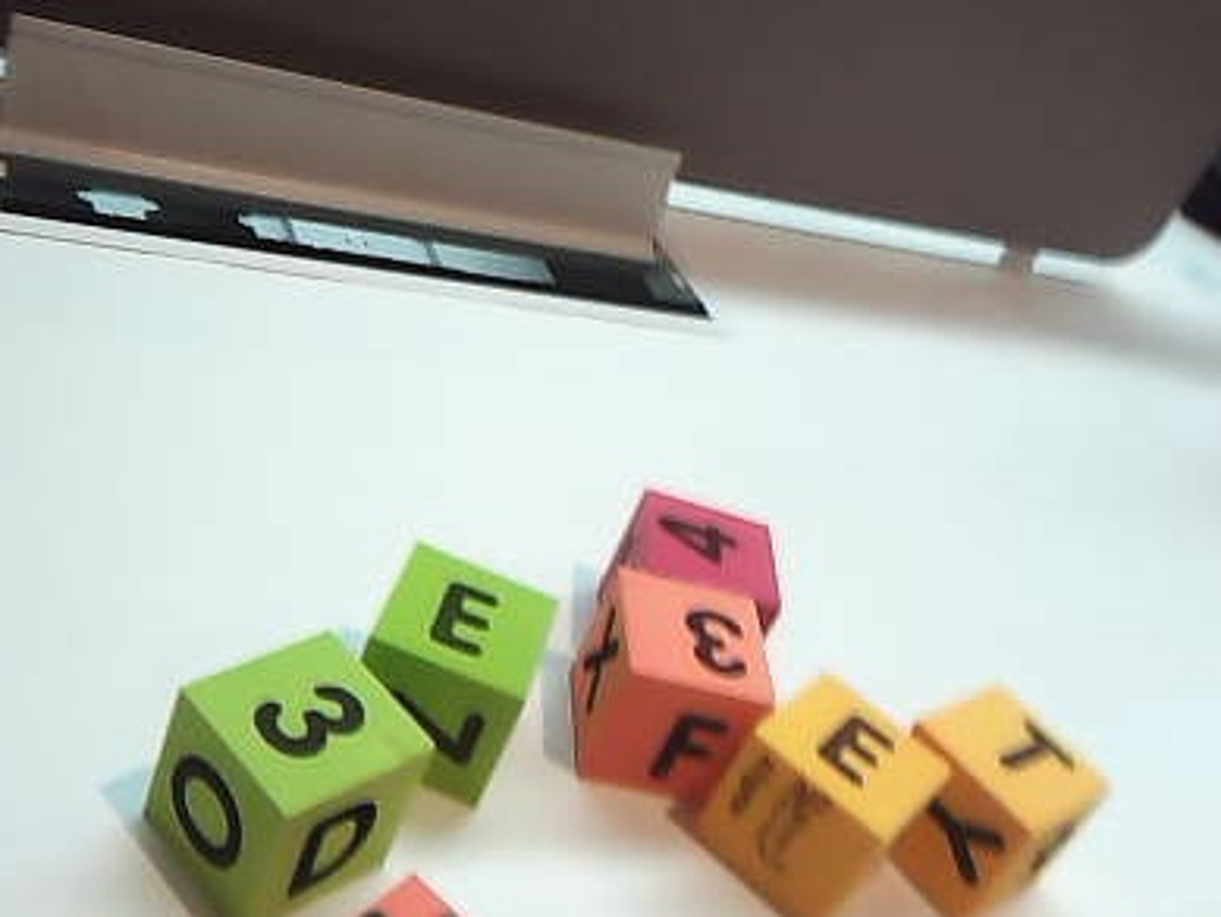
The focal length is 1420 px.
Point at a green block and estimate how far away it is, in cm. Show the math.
Pixel: (290, 761)
Opposite edges: (180, 852), (388, 695)
Apparent size = sqrt((388 - 180)^2 + (852 - 695)^2) = 261 px
Real size: about 6.8 cm
Distance = focal length * real size / apparent size = 1420 * 6.8 / 261 = 37.0 cm
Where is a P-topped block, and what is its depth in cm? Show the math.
Pixel: (827, 783)
Opposite edges: (744, 882), (883, 715)
Apparent size = sqrt((883 - 744)^2 + (882 - 715)^2) = 217 px
Real size: about 6.9 cm
Distance = focal length * real size / apparent size = 1420 * 6.9 / 217 = 45.2 cm
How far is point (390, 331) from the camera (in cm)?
66.1
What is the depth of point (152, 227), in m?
0.665
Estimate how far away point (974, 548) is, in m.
0.680
